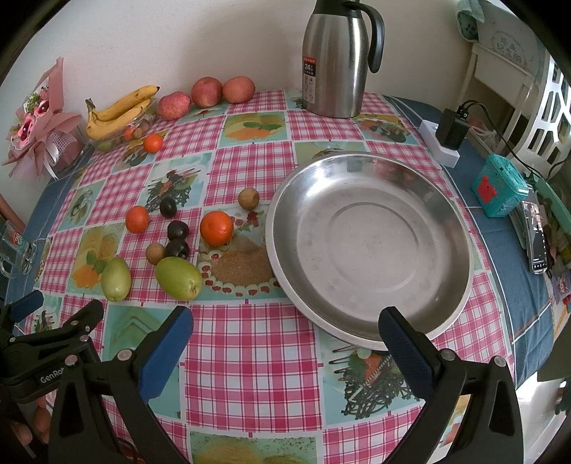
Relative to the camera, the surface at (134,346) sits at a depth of 6.9 in.
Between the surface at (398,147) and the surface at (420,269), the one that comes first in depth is the surface at (420,269).
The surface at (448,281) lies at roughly 7.5 in from the camera.
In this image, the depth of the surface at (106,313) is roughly 7.6 in.
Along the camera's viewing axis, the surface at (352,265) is 8.6 in out.
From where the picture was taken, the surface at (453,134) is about 9.9 in away.
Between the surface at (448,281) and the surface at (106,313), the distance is 15.8 in.
